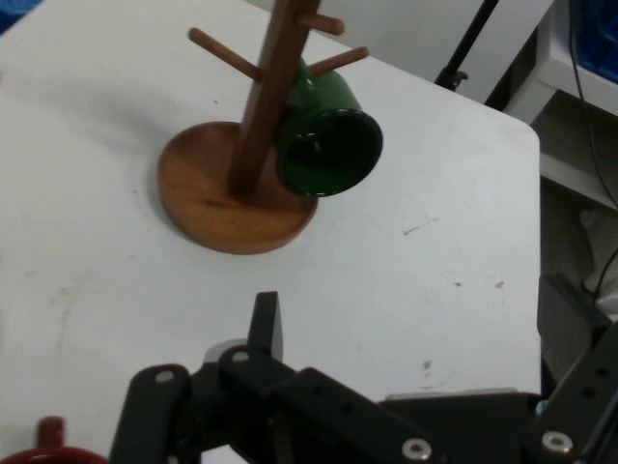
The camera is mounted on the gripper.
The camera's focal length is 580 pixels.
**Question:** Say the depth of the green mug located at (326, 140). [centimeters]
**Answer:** 53.6 cm

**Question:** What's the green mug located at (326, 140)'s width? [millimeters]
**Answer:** 88 mm

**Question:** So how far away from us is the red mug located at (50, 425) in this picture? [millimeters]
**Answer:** 329 mm

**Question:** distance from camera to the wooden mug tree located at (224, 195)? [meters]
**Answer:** 0.519 m

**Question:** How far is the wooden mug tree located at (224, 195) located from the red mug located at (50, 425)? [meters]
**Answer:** 0.246 m

